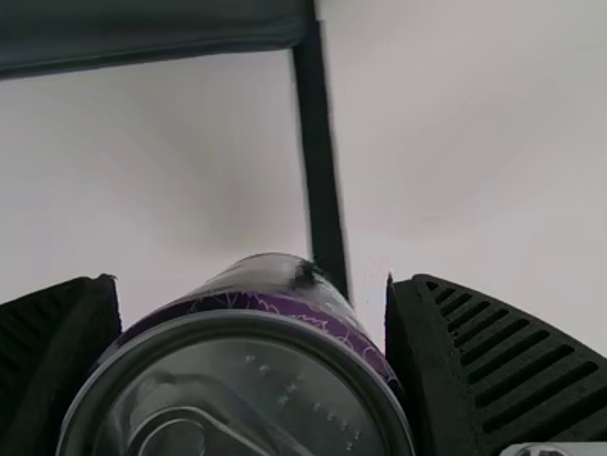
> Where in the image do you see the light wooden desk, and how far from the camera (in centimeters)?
I can't see the light wooden desk here.
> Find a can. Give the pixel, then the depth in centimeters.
<242, 455>, 8.2 centimeters
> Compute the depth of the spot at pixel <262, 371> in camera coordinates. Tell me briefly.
Depth: 8.7 centimeters.
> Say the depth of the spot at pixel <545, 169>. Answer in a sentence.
The camera is 33.0 centimeters from the spot at pixel <545, 169>.
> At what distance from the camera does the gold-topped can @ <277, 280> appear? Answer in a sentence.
I can't spot any gold-topped can.
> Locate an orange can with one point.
No orange can in view, so I can't say.
